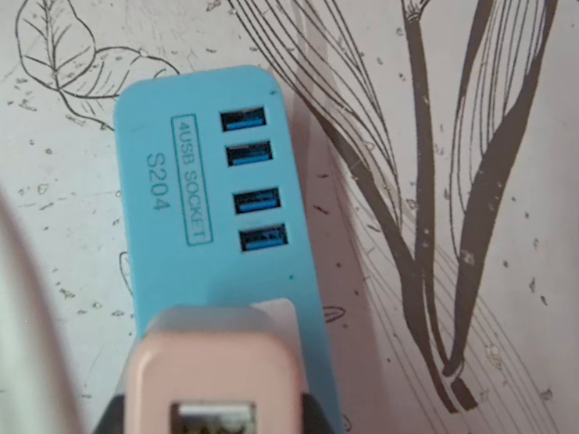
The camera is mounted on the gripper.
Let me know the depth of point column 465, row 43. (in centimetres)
19.6 centimeters

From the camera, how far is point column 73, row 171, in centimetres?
16.6 centimeters

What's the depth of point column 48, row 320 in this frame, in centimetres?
16.1 centimeters

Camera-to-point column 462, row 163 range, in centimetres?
19.1 centimeters

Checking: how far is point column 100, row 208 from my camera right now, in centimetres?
16.6 centimeters

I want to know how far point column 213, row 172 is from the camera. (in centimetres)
14.4 centimeters

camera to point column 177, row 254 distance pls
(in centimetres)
14.0 centimeters

